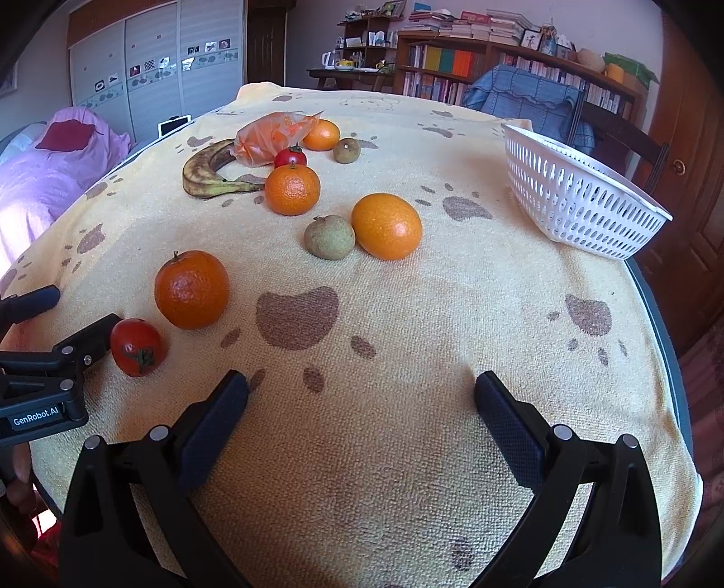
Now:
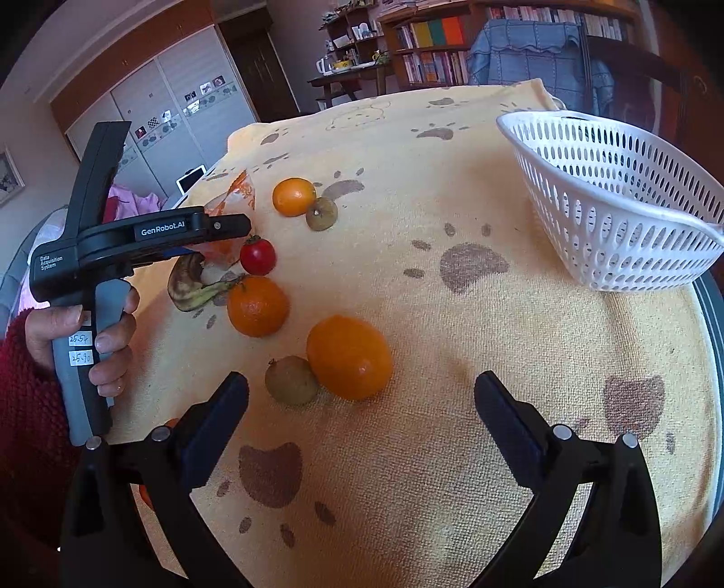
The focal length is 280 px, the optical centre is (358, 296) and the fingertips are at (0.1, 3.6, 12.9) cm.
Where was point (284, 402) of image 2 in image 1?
[318, 257]
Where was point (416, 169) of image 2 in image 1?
[422, 147]
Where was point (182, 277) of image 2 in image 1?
[203, 166]
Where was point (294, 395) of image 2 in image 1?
[335, 244]
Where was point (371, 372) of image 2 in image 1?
[408, 235]
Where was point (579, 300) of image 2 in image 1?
[542, 248]
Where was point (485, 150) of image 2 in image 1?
[477, 151]
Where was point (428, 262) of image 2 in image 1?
[433, 199]
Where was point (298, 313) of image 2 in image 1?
[325, 207]
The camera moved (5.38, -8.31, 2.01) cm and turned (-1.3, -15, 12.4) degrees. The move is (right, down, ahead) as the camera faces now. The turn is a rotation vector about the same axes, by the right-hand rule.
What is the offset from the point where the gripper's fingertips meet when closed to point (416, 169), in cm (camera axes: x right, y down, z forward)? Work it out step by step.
Same point in image 1: (422, 147)
Lens distortion: too large to triangulate
Depth by eye ≈ 25.2 cm
Right of the camera ≈ 5.7 cm
Down from the camera ≈ -12.5 cm
Offset = (right, down, depth) − fingertips = (5.7, -12.5, 25.2) − (0.1, 3.6, 12.9) = (5.6, -16.1, 12.3) cm
Is that point where the fingertips would close? no
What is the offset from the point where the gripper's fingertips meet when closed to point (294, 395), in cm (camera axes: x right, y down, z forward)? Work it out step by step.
Same point in image 1: (335, 244)
Lens distortion: small
Without the rotation = (335, 244) rotated by (1.3, 15, -12.4) degrees = (397, 235)
Shift in y = 235 − 395 = -160 px
Pixels from centre = 235 − 296 = -61 px
Depth = (focal length × move down − pixels from centre × move ahead) / shift = (280 × (-8.31) − (-61) × 2.01) / (-160) = (-2326.8 − (-122.61)) / (-160) = -2204.19 / (-160) = 13.8 cm
Right of the camera ≈ -3.4 cm
Down from the camera ≈ 5.2 cm
Offset = (right, down, depth) − fingertips = (-3.4, 5.2, 13.8) − (0.1, 3.6, 12.9) = (-3.5, 1.6, 0.9) cm
Is that point where the fingertips would close? maybe
